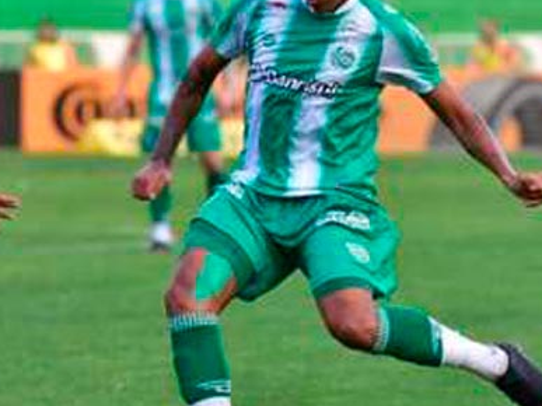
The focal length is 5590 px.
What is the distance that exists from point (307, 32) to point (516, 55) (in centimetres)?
6071

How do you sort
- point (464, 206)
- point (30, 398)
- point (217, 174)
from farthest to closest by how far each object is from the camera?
point (464, 206) → point (217, 174) → point (30, 398)

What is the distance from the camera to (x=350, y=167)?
18361 mm

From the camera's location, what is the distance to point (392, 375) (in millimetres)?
25503

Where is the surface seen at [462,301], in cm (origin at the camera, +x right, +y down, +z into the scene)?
(111, 57, 3219)

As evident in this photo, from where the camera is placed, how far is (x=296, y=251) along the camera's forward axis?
720 inches

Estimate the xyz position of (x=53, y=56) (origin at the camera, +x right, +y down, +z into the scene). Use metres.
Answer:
(-2.91, -1.96, 74.93)

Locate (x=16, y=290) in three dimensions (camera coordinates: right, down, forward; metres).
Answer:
(-1.55, 0.53, 34.02)

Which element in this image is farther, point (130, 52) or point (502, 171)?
point (130, 52)

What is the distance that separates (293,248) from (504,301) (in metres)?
14.0

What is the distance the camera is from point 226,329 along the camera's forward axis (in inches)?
1166

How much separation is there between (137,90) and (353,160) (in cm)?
5143

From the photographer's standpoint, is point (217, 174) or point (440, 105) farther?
point (217, 174)

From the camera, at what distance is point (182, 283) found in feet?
58.4

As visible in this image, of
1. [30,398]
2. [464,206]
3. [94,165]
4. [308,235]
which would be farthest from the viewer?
[94,165]

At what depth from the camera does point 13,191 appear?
2150 inches

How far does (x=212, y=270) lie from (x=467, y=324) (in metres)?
12.1

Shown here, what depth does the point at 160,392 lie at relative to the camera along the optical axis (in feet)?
79.2

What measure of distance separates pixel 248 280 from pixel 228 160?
153 ft

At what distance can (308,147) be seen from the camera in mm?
18282

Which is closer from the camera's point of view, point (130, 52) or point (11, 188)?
point (130, 52)

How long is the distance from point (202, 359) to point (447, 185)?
39.0 m

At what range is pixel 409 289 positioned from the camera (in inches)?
1336
